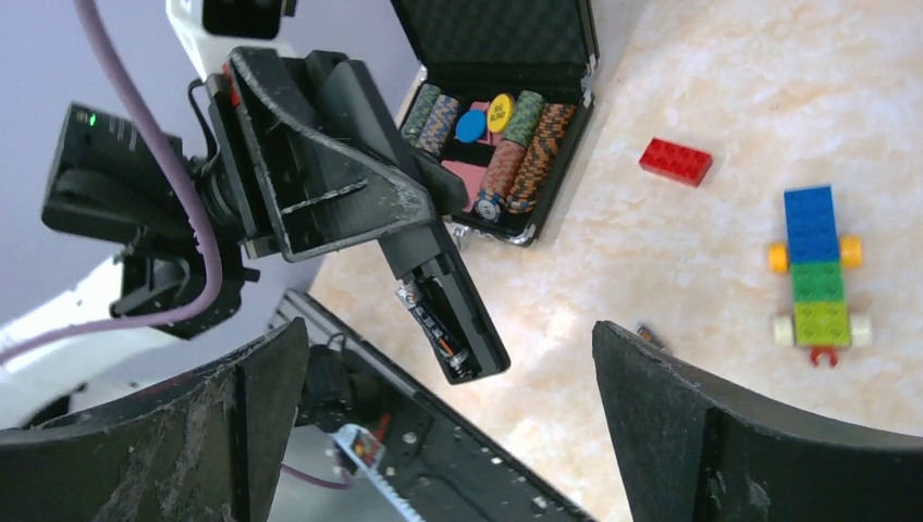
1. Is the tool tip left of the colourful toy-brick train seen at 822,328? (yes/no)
Yes.
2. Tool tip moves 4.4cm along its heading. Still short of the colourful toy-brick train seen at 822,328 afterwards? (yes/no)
Yes.
